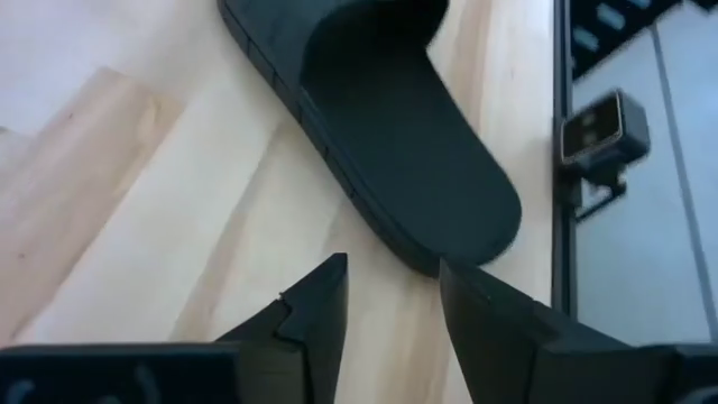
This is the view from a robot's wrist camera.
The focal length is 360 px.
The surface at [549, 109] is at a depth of 0.296 meters.
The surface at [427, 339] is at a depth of 0.185 meters.
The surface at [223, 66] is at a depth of 0.200 meters.
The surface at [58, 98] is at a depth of 0.163 meters.
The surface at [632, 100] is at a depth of 0.235 meters.
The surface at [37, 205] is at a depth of 0.145 meters.
